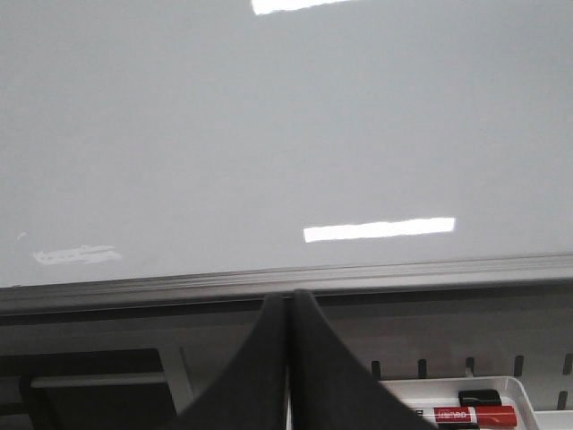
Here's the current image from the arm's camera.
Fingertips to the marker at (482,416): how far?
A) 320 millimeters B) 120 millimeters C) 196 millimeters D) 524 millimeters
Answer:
A) 320 millimeters
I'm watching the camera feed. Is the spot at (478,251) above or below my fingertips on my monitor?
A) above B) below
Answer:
A) above
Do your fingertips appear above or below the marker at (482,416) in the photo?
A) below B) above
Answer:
B) above
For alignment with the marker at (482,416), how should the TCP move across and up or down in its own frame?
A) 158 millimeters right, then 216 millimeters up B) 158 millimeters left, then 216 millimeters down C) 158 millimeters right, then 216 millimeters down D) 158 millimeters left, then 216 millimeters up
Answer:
C) 158 millimeters right, then 216 millimeters down
